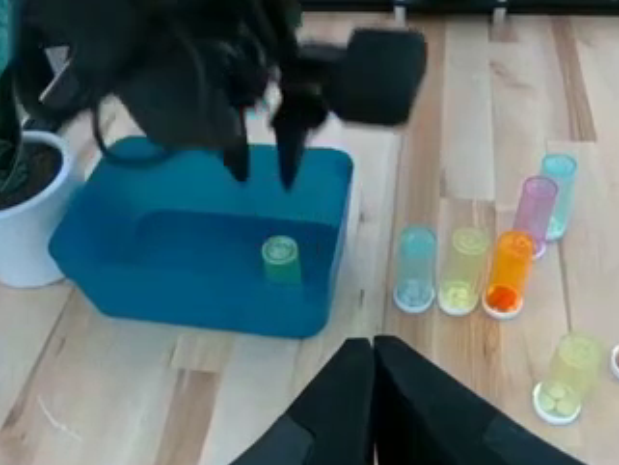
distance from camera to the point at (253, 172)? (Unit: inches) approximately 18 in
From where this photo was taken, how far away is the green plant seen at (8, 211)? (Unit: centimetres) approximately 42 cm
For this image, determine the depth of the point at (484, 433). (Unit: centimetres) approximately 7 cm
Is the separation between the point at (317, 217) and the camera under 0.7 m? yes
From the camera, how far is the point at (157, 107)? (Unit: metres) approximately 0.27 m
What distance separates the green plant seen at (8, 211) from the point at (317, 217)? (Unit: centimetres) approximately 21 cm
